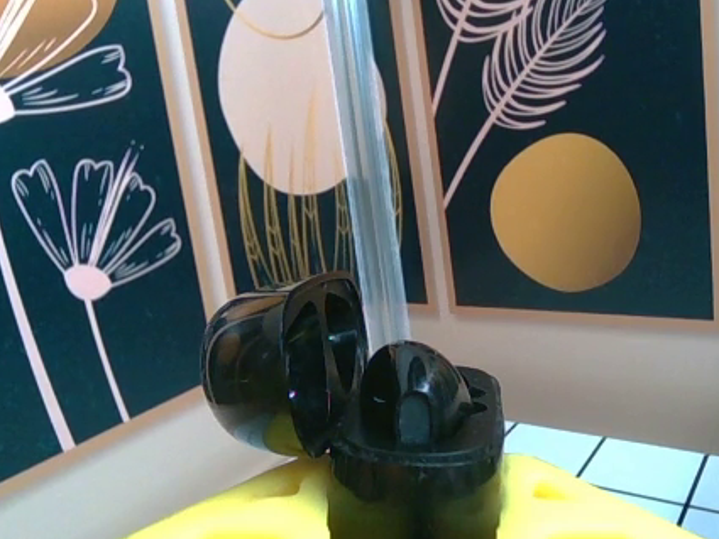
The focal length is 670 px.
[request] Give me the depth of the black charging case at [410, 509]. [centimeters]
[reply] That's 7.4 centimeters.
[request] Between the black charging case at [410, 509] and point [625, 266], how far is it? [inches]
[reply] Estimated: 27.4 inches.
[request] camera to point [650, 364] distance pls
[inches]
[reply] It's roughly 28.2 inches from the lens.
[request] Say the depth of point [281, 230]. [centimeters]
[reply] It's about 77.9 centimeters away.
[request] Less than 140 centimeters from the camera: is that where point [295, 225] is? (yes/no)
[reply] Yes
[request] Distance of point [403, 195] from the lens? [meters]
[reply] Its depth is about 0.865 meters.
